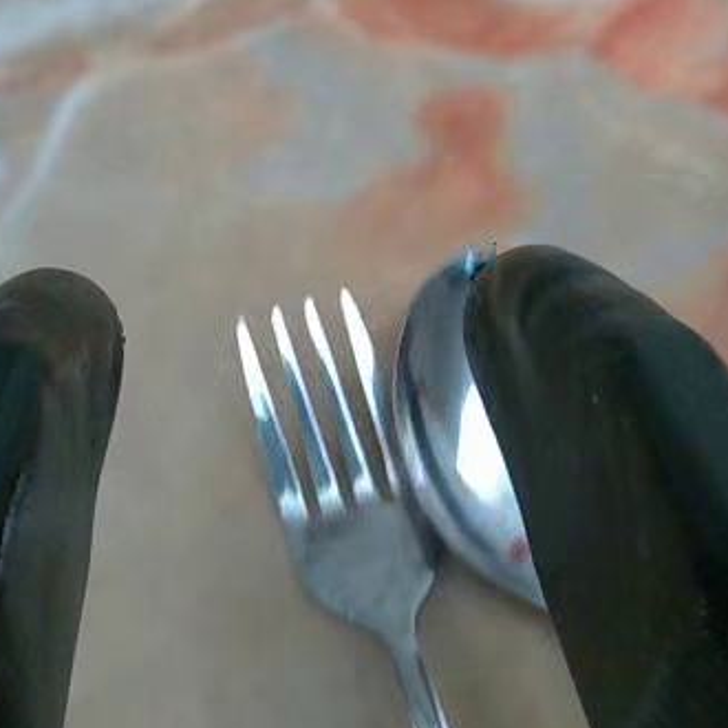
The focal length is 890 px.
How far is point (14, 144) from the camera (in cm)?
20.3
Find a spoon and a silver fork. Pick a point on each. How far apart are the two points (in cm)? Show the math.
Spoon: pixel (448, 448), depth ≈ 14.0 cm
Silver fork: pixel (365, 563), depth ≈ 13.7 cm
Offset across the image ≈ 2.2 cm
Depth offset = 14.0 - 13.7 = 0.3 cm
Distance = √(offset across the image² + depth offset²) = √(2.2² + 0.3²) = 2.2 cm
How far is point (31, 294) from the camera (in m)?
0.09
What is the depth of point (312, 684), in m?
0.13
